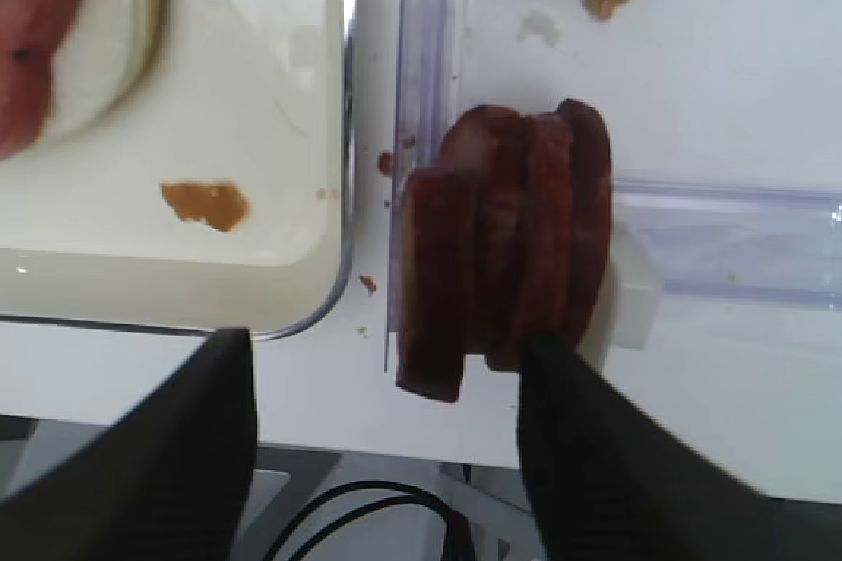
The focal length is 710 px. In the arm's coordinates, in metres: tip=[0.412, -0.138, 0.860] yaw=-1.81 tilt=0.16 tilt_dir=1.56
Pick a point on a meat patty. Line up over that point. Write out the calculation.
Meat patty: at (437, 208)
Going straight down, the gripper lands at: (401, 326)
Error right in the image ≈ 0.005 m
Error up in the image ≈ 0.021 m
Image right, in the arm's axes = (cos(yaw), sin(yaw)) = (cos(-1.81), sin(-1.81)) = (-0.237, -0.972)
Image up, in the arm's axes = (-sin(yaw), cos(yaw)) = (0.972, -0.237)
Move = error right × image right + error up × image up = 0.005 × (-0.237, -0.972) + 0.021 × (0.972, -0.237) = (0.019, -0.010) m
New position = tip + move = (0.412, -0.138) + (0.019, -0.010) = (0.431, -0.148) m
Length of the move = √(0.019² + (-0.010)²) = 0.021 m
Already lined up (within 0.02 m)? 0.021 ≥ 0.02, so no
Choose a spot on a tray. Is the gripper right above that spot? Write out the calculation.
Tray: at (60, 233)
Going straight down, the gripper lands at: (401, 326)
Error right in the image ≈ -0.116 m
Error up in the image ≈ -0.024 m (measured in the arm's xy plane; from this camera angle, the point appears above the landing spot)
Image right, in the arm's axes = (cos(yaw), sin(yaw)) = (cos(-1.81), sin(-1.81)) = (-0.237, -0.972)
Image up, in the arm's axes = (-sin(yaw), cos(yaw)) = (0.972, -0.237)
Move = error right × image right + error up × image up = -0.116 × (-0.237, -0.972) + (-0.024) × (0.972, -0.237) = (0.004, 0.118) m
New position = tip + move = (0.412, -0.138) + (0.004, 0.118) = (0.416, -0.020) m
Length of the move = √(0.004² + 0.118²) = 0.118 m
Lined up (within 0.02 m)? 0.118 ≥ 0.02, so no
